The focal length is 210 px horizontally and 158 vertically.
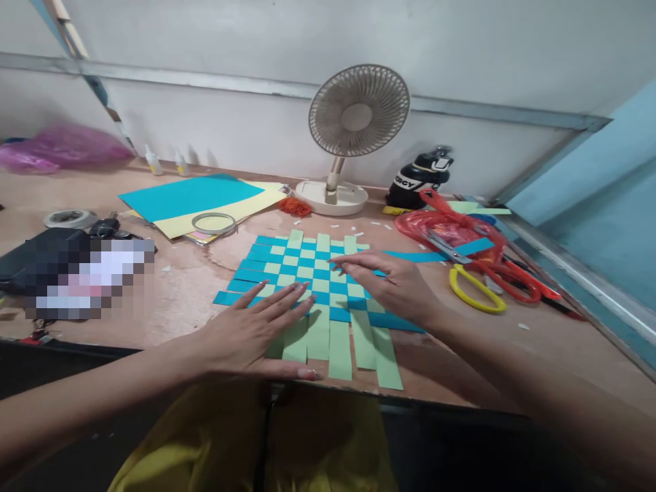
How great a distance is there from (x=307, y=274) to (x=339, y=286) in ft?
0.187

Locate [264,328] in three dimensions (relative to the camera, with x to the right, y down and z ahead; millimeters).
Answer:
(-72, 121, 231)

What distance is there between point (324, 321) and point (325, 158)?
0.553 meters

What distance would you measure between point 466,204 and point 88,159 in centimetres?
104.1

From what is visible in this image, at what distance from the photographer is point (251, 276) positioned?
33.2 centimetres

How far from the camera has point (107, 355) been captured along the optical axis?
18.9 centimetres

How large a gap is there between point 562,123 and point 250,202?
2.280ft

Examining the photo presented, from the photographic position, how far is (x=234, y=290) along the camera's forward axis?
30.5 centimetres

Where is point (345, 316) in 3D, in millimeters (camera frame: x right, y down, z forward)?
(22, 131, 314)

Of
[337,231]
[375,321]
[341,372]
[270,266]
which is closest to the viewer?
[341,372]

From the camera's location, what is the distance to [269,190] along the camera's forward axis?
1.781 feet

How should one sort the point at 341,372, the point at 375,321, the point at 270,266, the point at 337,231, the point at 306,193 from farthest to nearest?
the point at 306,193 > the point at 337,231 > the point at 270,266 > the point at 375,321 > the point at 341,372

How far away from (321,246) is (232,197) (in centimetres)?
27.4

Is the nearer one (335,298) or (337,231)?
(335,298)

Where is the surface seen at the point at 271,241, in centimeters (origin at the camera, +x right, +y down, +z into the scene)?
(-11.3, -1.3, 41.1)

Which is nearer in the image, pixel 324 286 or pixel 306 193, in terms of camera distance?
pixel 324 286

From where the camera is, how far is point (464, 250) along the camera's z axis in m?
0.481

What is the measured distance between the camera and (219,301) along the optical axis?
11.16 inches

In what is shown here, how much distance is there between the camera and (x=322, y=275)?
0.367 meters

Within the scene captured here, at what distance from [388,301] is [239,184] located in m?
0.541

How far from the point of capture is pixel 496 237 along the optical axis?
19.46 inches

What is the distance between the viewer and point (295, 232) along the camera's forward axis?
440 millimetres

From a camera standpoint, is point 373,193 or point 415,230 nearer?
point 415,230
